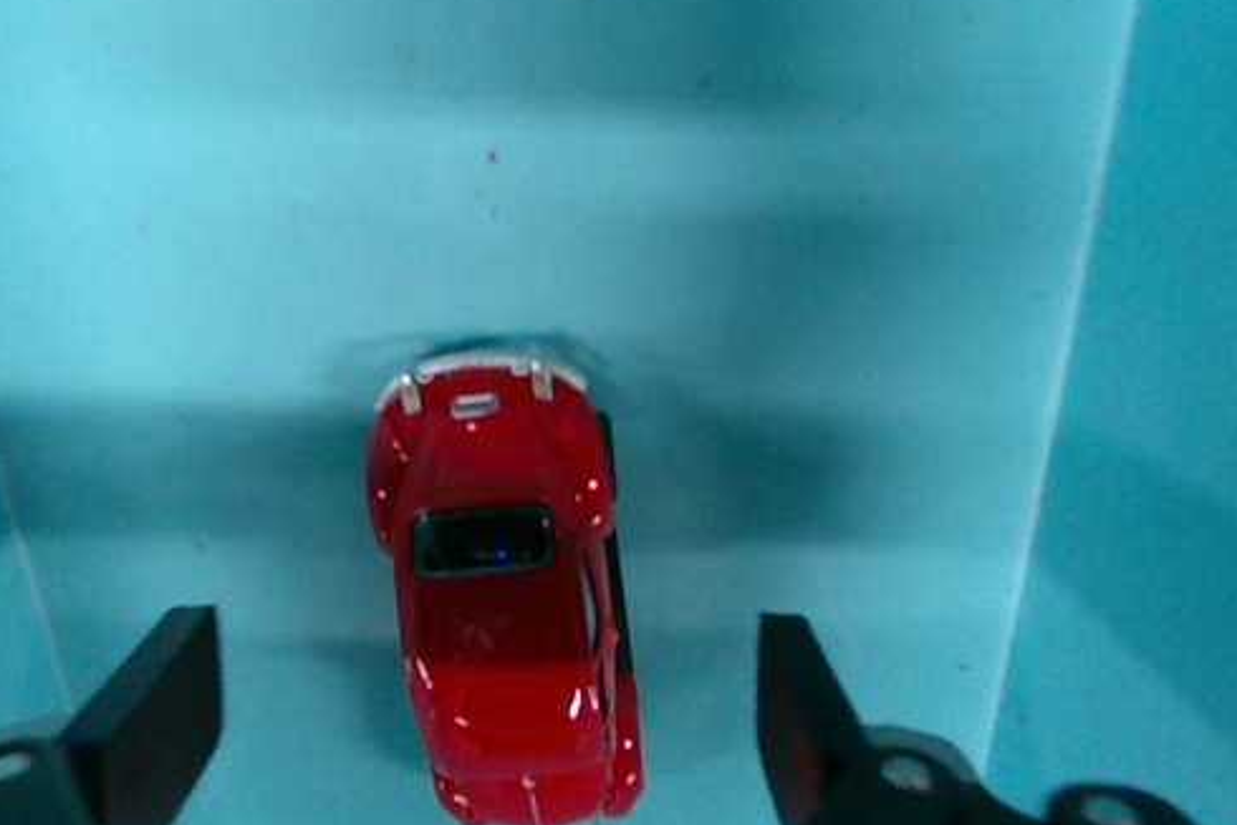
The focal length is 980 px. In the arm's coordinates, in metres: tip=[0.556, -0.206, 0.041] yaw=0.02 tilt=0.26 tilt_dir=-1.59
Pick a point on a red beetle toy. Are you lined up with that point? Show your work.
Red beetle toy: pixel (498, 611)
Spot straight below the gripper: (497, 638)
Error right in the image: about 0.000 m
Error up in the image: about 0.004 m
Image right, in the arm's axes = (cos(yaw), sin(yaw)) = (cos(0.02), sin(0.02)) = (1.000, 0.020)
Image up, in the arm's axes = (-sin(yaw), cos(yaw)) = (-0.020, 1.000)
Move = error right * image right + error up * image up = 0.000 * (1.000, 0.020) + 0.004 * (-0.020, 1.000) = (0.000, 0.004) m
New position = tip + move = (0.556, -0.206) + (0.000, 0.004) = (0.556, -0.202) m
Distance to move = sqrt(0.000^2 + 0.004^2) = 0.004 m
Lined up (within 0.02 m)? 0.004 < 0.02, so yes
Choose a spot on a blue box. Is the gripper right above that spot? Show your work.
Blue box: pixel (506, 59)
Spot straight below the gripper: (497, 638)
Error right in the image: about 0.003 m
Error up in the image: about 0.090 m
Image right, in the arm's axes = (cos(yaw), sin(yaw)) = (cos(0.02), sin(0.02)) = (1.000, 0.020)
Image up, in the arm's axes = (-sin(yaw), cos(yaw)) = (-0.020, 1.000)
Move = error right * image right + error up * image up = 0.003 * (1.000, 0.020) + 0.090 * (-0.020, 1.000) = (0.001, 0.090) m
New position = tip + move = (0.556, -0.206) + (0.001, 0.090) = (0.557, -0.116) m
Distance to move = sqrt(0.001^2 + 0.090^2) = 0.090 m
Lined up (within 0.02 m)? 0.090 >= 0.02, so no
